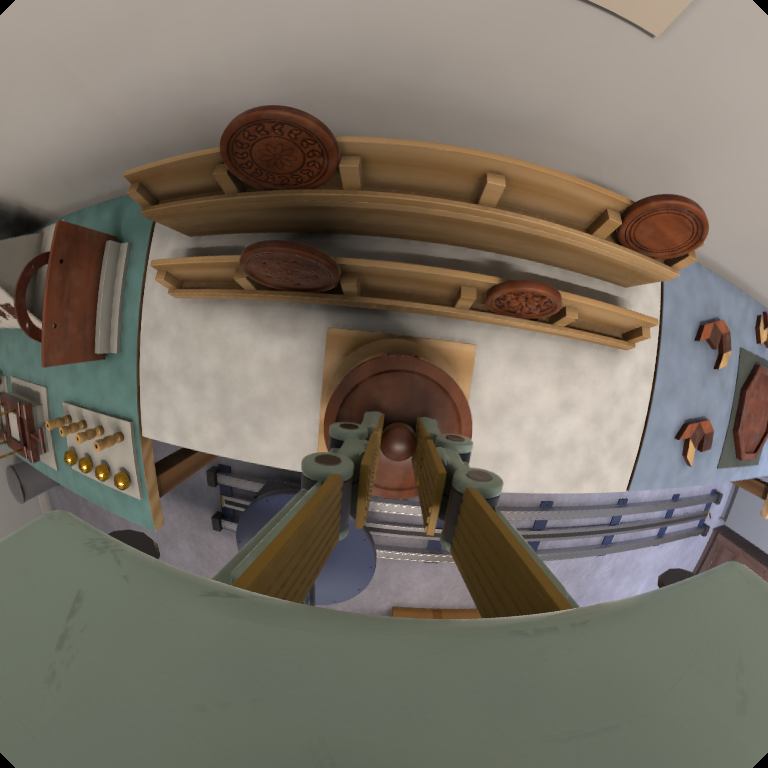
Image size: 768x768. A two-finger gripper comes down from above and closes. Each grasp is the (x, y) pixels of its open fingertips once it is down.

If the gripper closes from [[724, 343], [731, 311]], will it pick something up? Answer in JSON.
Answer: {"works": false, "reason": "finger_hits_object"}

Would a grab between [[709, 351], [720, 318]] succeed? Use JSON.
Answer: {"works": true}

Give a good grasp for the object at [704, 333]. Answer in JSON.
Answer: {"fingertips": [[709, 354], [721, 316]]}

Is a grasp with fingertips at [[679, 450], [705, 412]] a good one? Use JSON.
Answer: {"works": true}

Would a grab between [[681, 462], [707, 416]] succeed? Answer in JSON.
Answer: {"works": true}

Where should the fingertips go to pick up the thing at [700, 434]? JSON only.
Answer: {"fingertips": [[683, 469], [702, 412]]}

